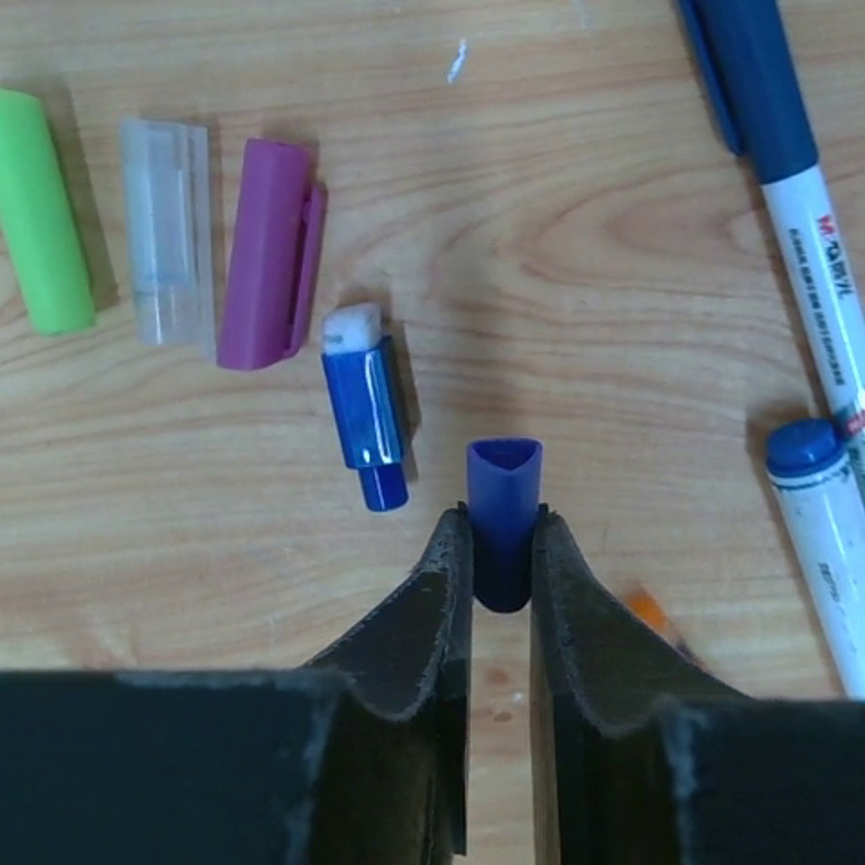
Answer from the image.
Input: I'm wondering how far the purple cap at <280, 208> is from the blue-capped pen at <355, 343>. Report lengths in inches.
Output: 1.1 inches
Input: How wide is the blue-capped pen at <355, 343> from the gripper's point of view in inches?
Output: 0.5 inches
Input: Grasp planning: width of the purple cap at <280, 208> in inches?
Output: 0.6 inches
